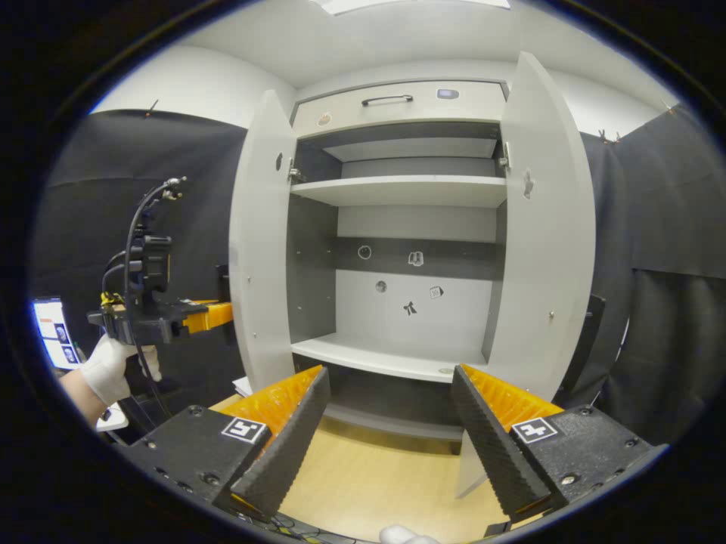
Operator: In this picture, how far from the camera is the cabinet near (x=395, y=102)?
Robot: 41 centimetres
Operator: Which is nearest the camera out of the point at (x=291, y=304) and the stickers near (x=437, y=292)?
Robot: the point at (x=291, y=304)
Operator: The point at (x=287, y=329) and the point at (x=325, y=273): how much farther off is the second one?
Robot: 20 centimetres
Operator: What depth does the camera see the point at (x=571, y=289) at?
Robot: 13 centimetres
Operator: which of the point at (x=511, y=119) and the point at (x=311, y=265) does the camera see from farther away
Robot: the point at (x=311, y=265)
